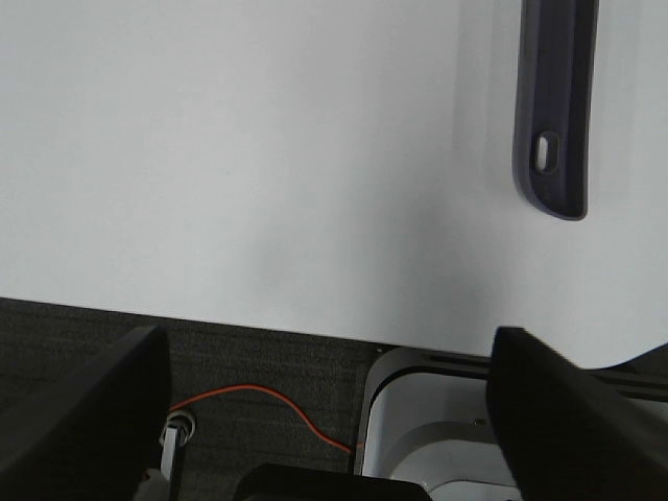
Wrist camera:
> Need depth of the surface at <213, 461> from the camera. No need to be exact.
129 centimetres
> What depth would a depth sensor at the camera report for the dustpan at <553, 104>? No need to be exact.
26 centimetres
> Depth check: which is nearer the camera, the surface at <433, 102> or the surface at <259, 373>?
the surface at <433, 102>
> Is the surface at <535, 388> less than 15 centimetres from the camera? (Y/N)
Y
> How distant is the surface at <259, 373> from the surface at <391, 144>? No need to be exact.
107 centimetres
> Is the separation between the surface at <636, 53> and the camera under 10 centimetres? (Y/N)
N
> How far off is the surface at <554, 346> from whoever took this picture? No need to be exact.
29 centimetres
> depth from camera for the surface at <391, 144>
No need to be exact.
28 centimetres
